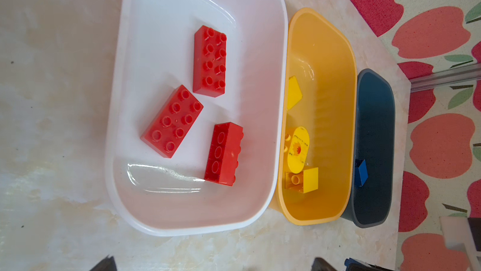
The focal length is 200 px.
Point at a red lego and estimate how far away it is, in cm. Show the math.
Pixel: (168, 129)
Edge pixels: (154, 149), (193, 95)
Size in the image = √((193 - 154)² + (149 - 95)²) = 67 px
Actual size ≈ 6.5 cm
Distance = focal length · actual size / size in the image = 200 · 6.5 / 67 = 19.4 cm
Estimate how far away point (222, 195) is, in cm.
24.0
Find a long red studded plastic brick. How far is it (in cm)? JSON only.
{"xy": [228, 132], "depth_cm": 22.0}
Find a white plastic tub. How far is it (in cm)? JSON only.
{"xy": [164, 199], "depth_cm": 21.0}
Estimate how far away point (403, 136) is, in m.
0.615
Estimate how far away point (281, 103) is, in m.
0.216
